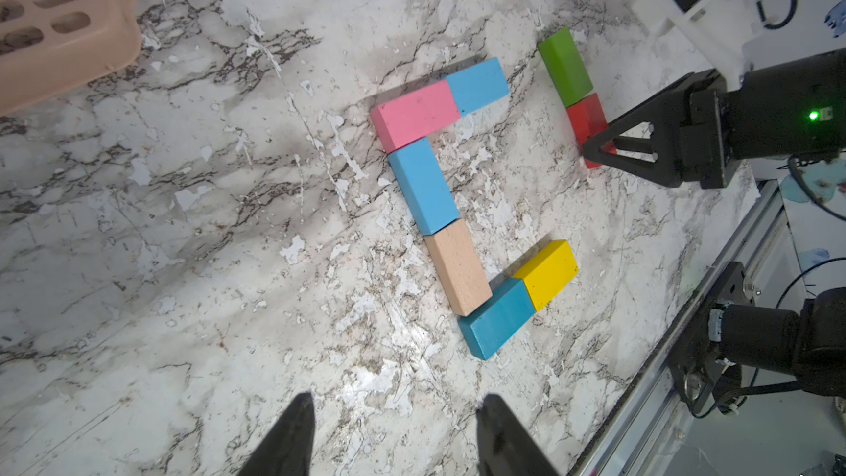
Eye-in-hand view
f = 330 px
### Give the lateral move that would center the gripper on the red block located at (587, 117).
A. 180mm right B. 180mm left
A

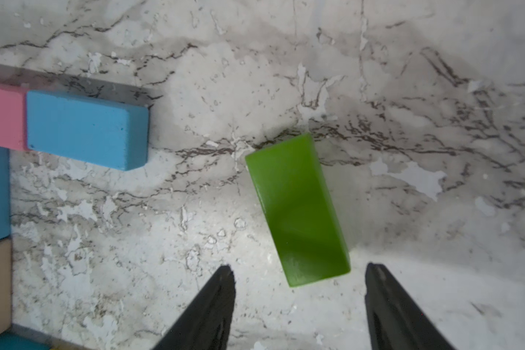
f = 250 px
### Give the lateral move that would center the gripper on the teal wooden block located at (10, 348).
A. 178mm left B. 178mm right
A

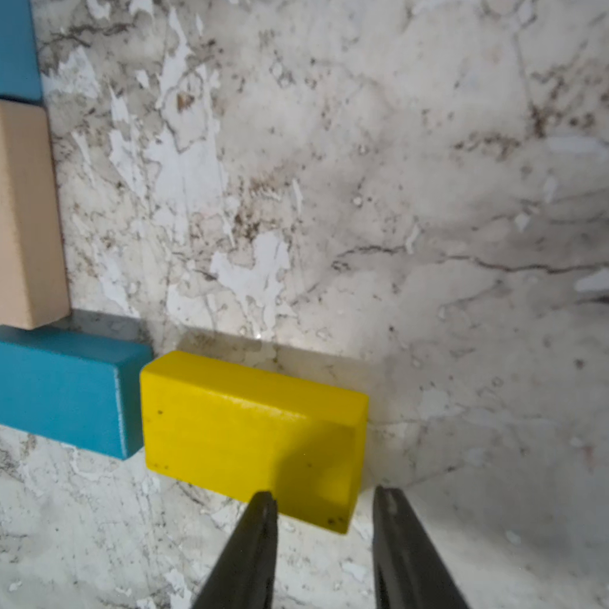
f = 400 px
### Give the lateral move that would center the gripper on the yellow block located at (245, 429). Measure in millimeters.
18mm left

